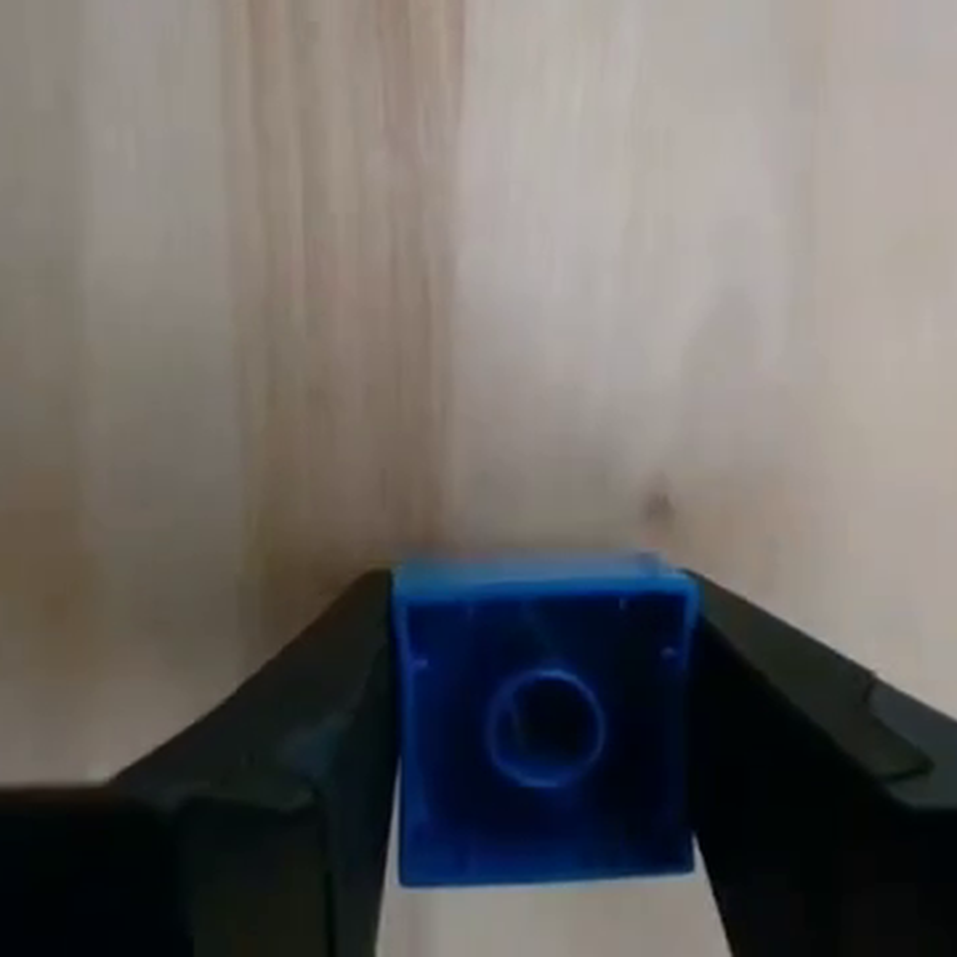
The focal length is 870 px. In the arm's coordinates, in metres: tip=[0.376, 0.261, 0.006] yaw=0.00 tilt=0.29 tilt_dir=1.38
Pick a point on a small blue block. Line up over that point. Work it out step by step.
Small blue block: pixel (546, 716)
Going straight down, the gripper lands at: (528, 627)
Error right in the picture ≈ -0.002 m
Error up in the picture ≈ -0.003 m
Picture right, in the arm's axes = (cos(yaw), sin(yaw)) = (cos(0.00), sin(0.00)) = (1.000, 0.000)
Picture up, in the arm's axes = (-sin(yaw), cos(yaw)) = (0.000, 1.000)
Move = error right × picture right + error up × picture up = -0.002 × (1.000, 0.000) + (-0.003) × (0.000, 1.000) = (-0.002, -0.003) m
Goal = tip + move = (0.376, 0.261) + (-0.002, -0.003) = (0.374, 0.258) m
Distance to move = √((-0.002)² + (-0.003)²) = 0.004 m
Already lined up (within 0.02 m)? 0.004 < 0.02, so yes
